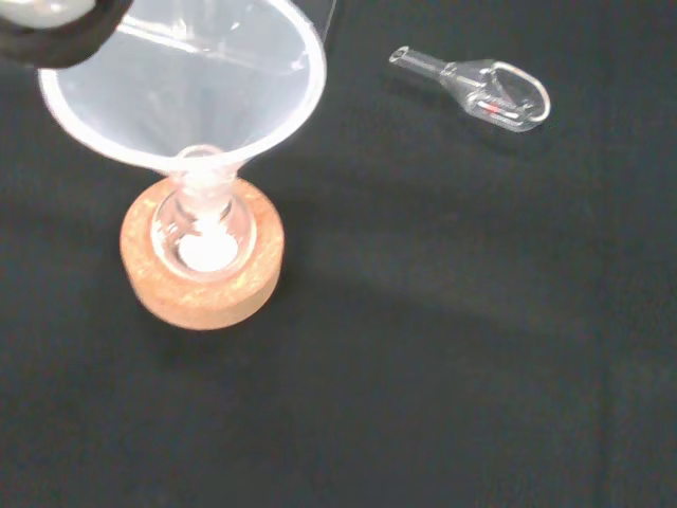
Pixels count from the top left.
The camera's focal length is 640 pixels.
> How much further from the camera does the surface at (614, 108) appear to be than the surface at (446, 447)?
12.4 cm.
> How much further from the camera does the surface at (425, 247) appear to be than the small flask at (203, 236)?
7.2 cm.
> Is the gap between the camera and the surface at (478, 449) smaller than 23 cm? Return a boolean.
False
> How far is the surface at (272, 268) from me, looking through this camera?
32.4 cm, roughly.
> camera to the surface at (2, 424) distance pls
Depth: 29.7 cm.
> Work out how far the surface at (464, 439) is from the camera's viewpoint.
About 33.2 cm from the camera.
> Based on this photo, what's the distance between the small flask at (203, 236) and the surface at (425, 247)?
About 13.6 cm.
